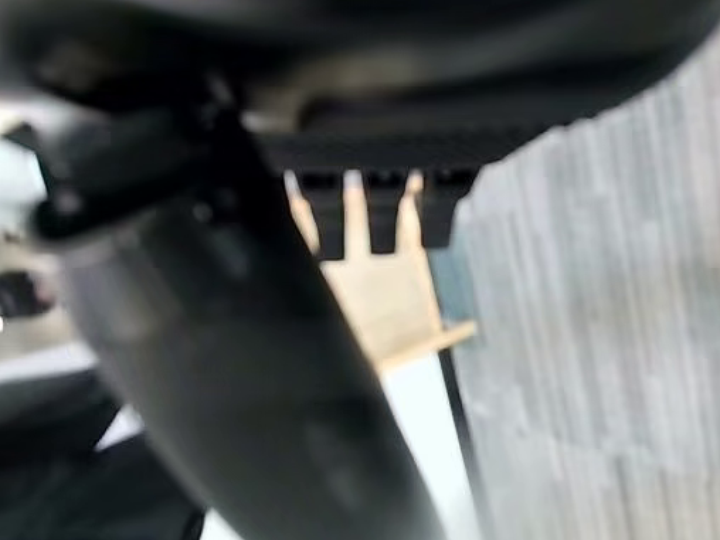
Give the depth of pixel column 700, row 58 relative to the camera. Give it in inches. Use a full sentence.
The z-distance from the camera to pixel column 700, row 58 is 22.2 inches.
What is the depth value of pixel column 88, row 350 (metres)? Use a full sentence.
The distance from the camera to pixel column 88, row 350 is 0.076 metres.
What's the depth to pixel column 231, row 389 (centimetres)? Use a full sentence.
Relative to the camera, pixel column 231, row 389 sits at a depth of 7.5 centimetres.
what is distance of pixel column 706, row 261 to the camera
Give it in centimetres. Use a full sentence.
Measured from the camera, pixel column 706, row 261 is 63.5 centimetres away.
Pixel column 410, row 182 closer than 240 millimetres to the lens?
Yes.
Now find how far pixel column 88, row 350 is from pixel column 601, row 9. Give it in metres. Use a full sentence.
Between pixel column 601, row 9 and pixel column 88, row 350, the distance is 0.090 metres.
